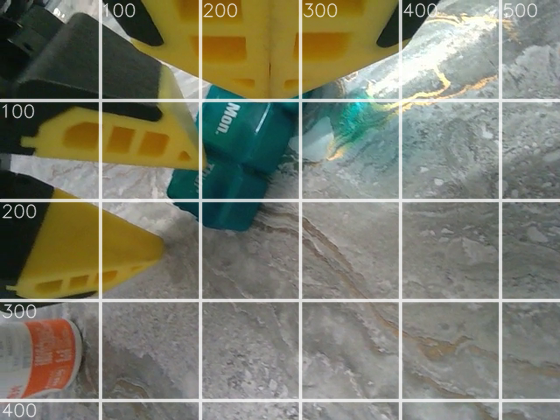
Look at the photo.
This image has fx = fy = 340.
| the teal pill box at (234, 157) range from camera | 14.1 cm. |
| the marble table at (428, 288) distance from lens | 11.4 cm. |
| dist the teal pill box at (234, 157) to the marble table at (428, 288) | 8.7 cm. |
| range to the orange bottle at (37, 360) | 19.5 cm. |
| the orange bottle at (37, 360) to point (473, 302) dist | 22.5 cm. |
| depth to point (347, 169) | 13.7 cm. |
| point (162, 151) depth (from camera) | 12.6 cm. |
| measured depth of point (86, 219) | 17.1 cm. |
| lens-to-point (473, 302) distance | 10.6 cm. |
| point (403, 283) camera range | 11.8 cm. |
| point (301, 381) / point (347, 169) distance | 8.4 cm. |
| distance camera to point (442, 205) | 11.6 cm. |
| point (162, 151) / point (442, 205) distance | 10.0 cm. |
